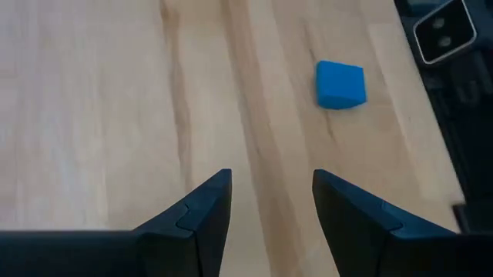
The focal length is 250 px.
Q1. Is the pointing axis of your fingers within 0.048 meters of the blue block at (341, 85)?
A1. No.

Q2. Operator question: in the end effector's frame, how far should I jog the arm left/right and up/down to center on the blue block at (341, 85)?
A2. 0.060 meters right, 0.031 meters up.

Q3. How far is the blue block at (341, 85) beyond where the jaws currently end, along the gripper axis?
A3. Approximately 0.094 meters.

